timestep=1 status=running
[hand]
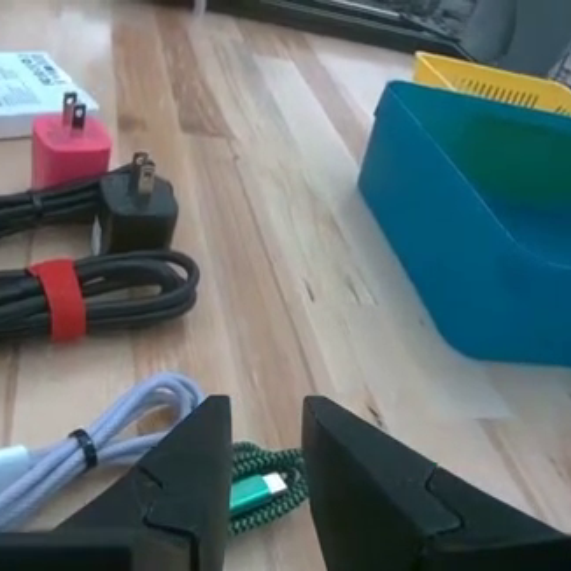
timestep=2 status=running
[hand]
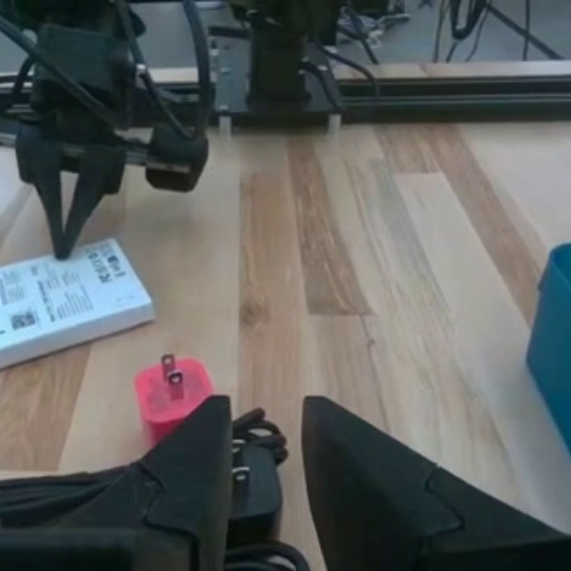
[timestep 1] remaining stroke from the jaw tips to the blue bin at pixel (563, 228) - 323 millimetres
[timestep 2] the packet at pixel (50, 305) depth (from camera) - 350 millimetres
